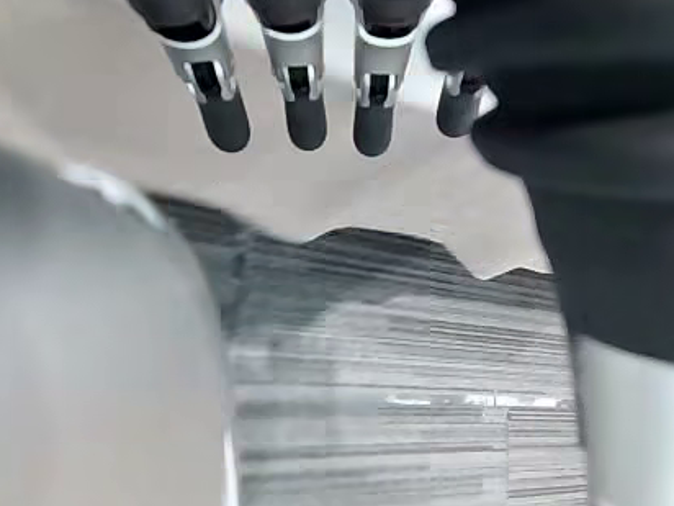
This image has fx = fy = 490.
The estimated depth of the surface at (447, 365) from the camera is 74 cm.
The surface at (548, 328) has a depth from the camera of 83 cm.
From the surface at (94, 500) to the surface at (447, 365) it is 62 cm.
The estimated distance from the surface at (133, 408) to the surface at (498, 295) is 69 cm.
